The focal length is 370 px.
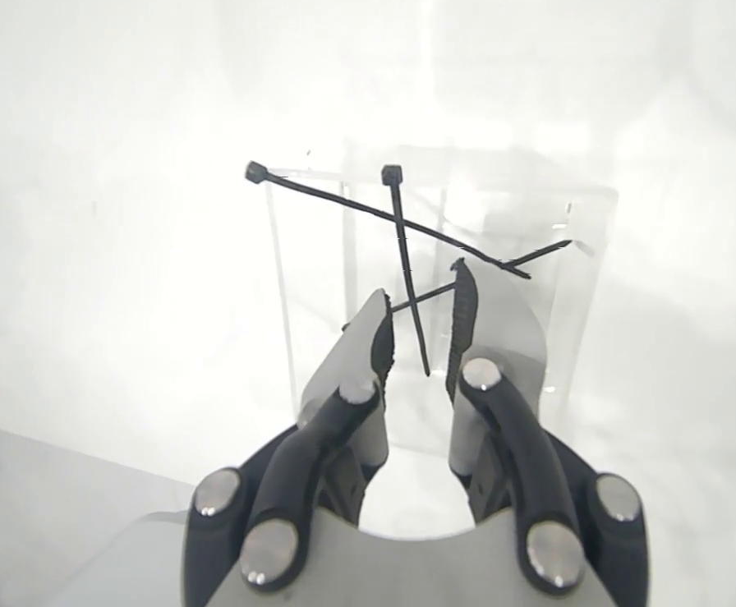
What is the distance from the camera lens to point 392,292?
158 millimetres

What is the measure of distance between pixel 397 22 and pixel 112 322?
0.22 metres

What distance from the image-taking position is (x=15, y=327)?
28.5cm

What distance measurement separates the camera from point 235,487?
8.0 centimetres

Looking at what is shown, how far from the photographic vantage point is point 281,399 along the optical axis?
215 mm

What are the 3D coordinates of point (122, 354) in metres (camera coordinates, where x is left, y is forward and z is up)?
(0.137, 0.253, -0.029)

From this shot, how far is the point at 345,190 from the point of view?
15.1 centimetres

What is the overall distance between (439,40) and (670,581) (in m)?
0.26

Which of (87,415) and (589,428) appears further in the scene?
(87,415)

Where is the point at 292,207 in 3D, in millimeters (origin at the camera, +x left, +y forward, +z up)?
(30, 165, 41)

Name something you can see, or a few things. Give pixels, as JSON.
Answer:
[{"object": "clear box", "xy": [582, 311]}]

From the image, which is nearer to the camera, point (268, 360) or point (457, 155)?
point (457, 155)

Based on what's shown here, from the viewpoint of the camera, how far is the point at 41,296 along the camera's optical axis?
0.853ft

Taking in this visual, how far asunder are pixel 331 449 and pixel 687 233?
0.414 ft

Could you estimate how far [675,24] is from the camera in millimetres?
84

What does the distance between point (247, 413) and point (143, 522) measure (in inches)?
15.11

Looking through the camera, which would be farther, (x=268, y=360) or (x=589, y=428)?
(x=268, y=360)

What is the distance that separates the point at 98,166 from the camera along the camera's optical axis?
199mm
